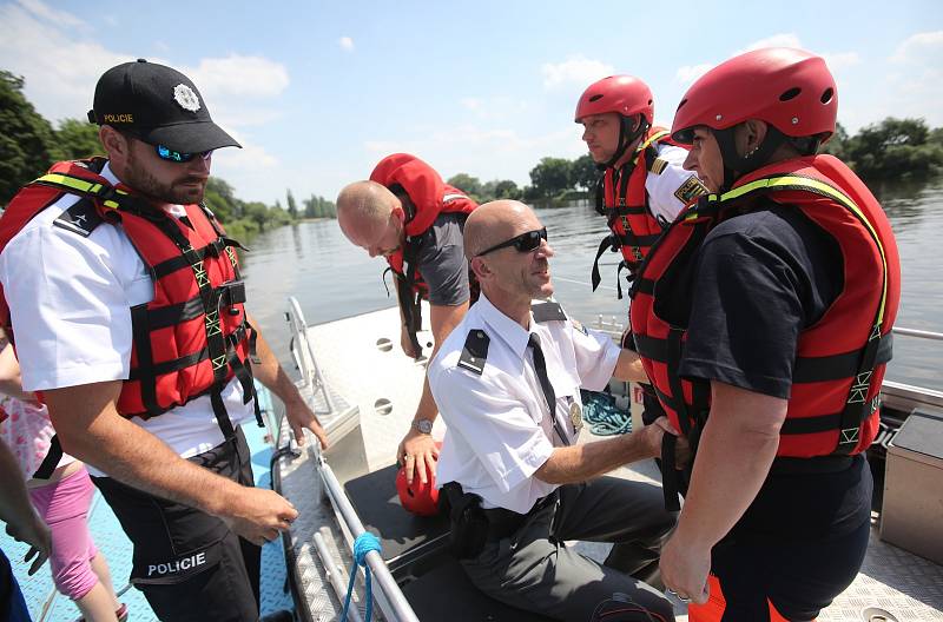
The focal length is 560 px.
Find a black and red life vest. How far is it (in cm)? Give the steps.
Position in the image: (823, 344)
Edge pixels: (787, 163), (790, 455)
Size in pixels = √((790 - 787)² + (455 - 163)²) = 292 px
Actual size ≈ 44.5 cm
Depth = focal length · actual size / size in pixels = 560 · 44.5 / 292 = 85.3 cm
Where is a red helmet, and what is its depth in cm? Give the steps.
Position in the image: (762, 94)
Edge pixels: (678, 105), (836, 87)
Size in pixels = √((836 - 678)² + (105 - 87)²) = 159 px
Actual size ≈ 25.3 cm
Depth = focal length · actual size / size in pixels = 560 · 25.3 / 159 = 89.1 cm
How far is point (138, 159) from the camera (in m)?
1.150
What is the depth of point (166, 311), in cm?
114.2
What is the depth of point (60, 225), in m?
0.997
